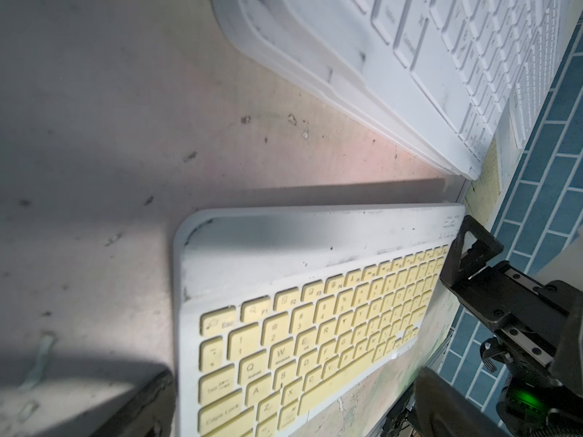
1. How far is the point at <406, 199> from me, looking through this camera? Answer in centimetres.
18.8
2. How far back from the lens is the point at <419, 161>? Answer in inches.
7.1
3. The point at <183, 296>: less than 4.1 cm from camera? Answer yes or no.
no
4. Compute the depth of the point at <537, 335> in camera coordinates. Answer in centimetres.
20.1
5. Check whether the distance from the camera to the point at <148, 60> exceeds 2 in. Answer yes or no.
yes
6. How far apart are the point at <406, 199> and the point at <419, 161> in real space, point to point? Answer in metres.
0.027
